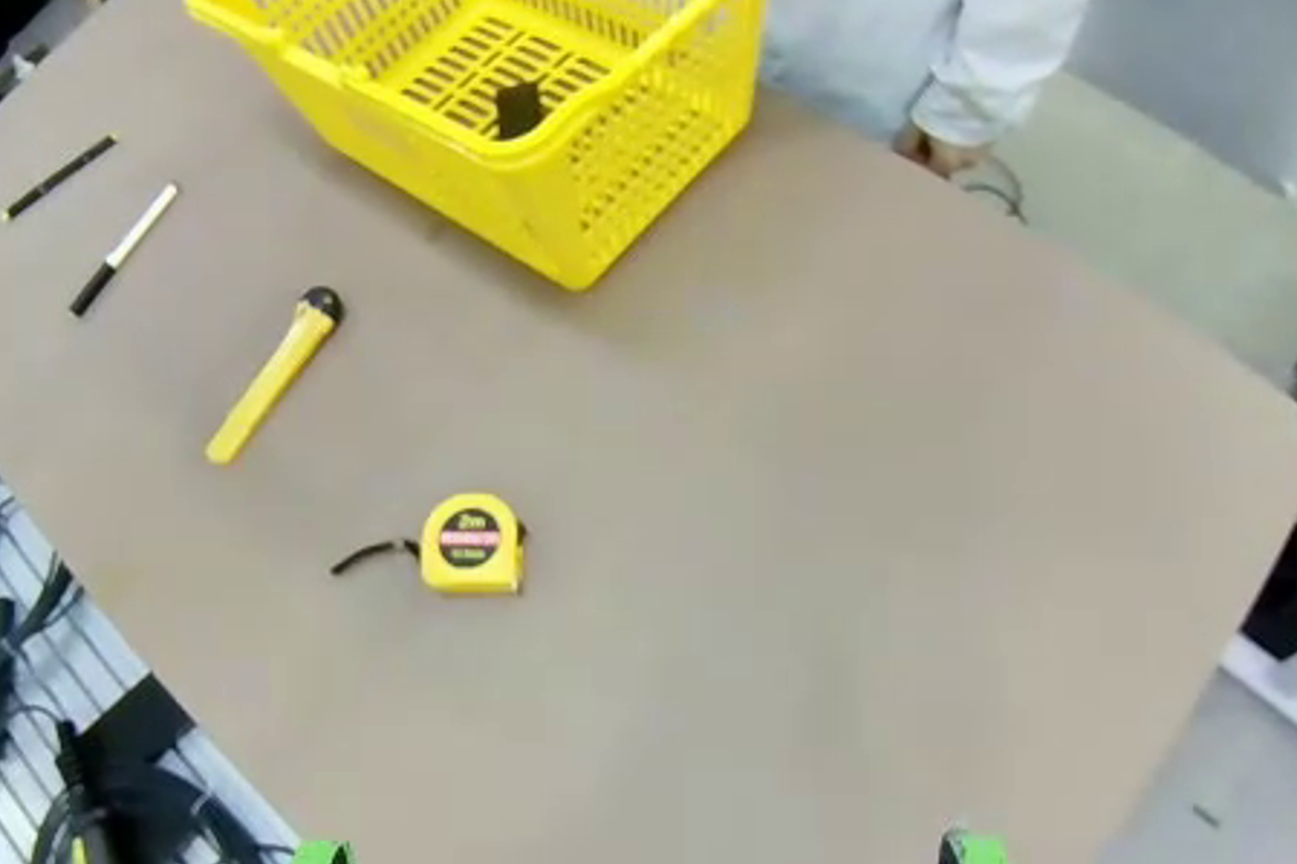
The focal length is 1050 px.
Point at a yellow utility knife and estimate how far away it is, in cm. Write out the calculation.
Position in the image: (322, 313)
Endpoints: (211, 457), (334, 293)
Span in pixels = √((334 - 211)² + (457 - 293)²) = 205 px
Actual span ≈ 14.3 cm
Distance = focal length · actual span / span in pixels = 1050 · 14.3 / 205 = 73.2 cm
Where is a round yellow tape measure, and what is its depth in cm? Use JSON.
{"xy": [469, 547], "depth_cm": 61.0}
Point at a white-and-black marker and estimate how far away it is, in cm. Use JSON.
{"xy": [148, 221], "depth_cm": 77.7}
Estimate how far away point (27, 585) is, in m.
0.850
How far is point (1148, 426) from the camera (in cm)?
59.4
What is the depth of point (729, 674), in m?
0.582
